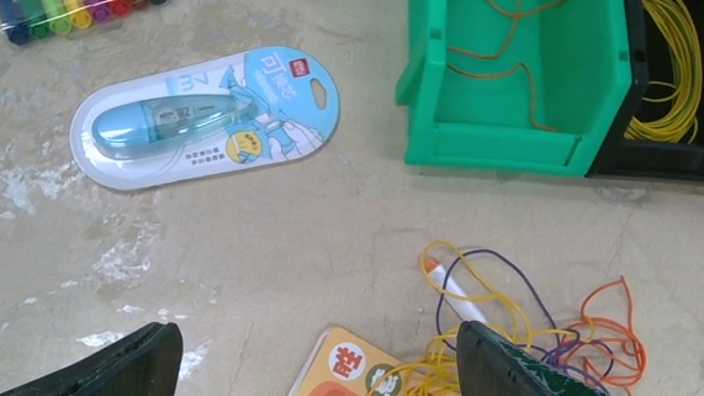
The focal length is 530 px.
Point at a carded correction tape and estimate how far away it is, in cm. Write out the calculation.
Location: (201, 115)
Edges: (93, 139), (238, 110)
Span in pixels = sqrt((238 - 93)^2 + (139 - 110)^2) = 148 px
Physical span: about 8.6 cm
Depth = focal length * physical span / span in pixels = 530 * 8.6 / 148 = 30.8 cm
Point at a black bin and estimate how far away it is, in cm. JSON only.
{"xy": [676, 165], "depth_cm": 34.5}
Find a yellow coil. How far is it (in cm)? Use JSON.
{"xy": [676, 61], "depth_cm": 39.5}
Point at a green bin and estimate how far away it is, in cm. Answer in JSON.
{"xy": [504, 154], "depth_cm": 32.7}
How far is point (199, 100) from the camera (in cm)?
32.1
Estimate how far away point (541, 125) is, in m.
0.370
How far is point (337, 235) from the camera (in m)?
0.339
